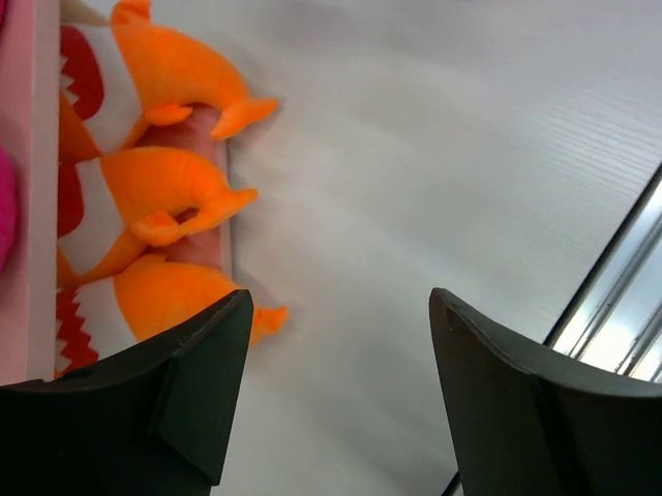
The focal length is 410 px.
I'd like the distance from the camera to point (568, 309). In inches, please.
11.4 inches
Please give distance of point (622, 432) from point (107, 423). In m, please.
0.071 metres
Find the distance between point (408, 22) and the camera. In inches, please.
13.9 inches
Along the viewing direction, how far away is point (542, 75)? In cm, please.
31.0 centimetres
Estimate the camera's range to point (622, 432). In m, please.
0.050 metres
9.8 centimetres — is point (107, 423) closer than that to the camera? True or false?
true
